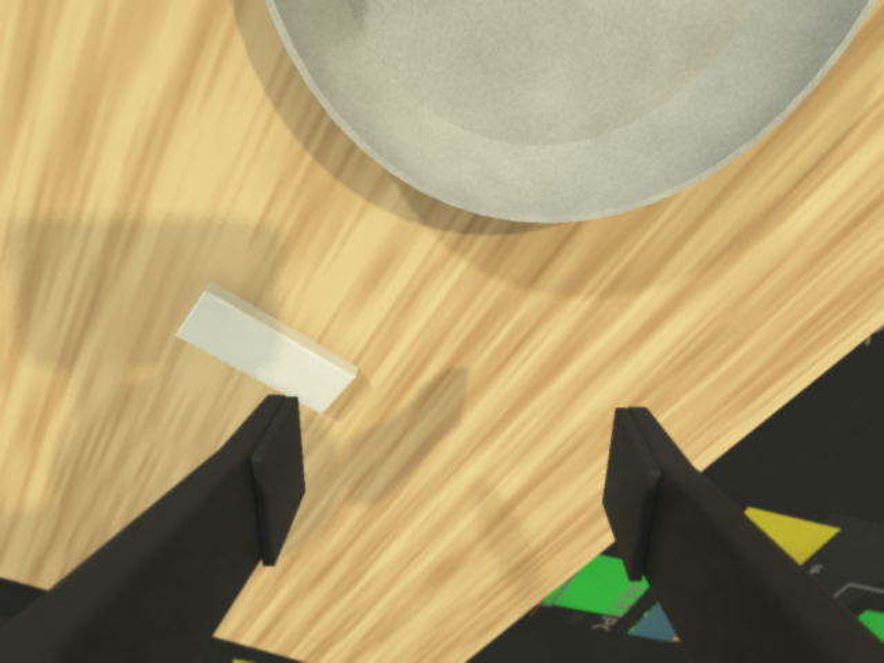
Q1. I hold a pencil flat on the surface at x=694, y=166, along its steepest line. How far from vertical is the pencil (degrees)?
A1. 10 deg

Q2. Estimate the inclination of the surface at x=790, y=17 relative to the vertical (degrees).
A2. 30 deg

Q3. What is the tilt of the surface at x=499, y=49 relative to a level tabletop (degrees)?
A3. 0 deg

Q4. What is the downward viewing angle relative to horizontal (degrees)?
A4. 56 deg

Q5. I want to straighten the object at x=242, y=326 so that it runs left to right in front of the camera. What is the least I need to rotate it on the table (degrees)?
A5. 39 deg

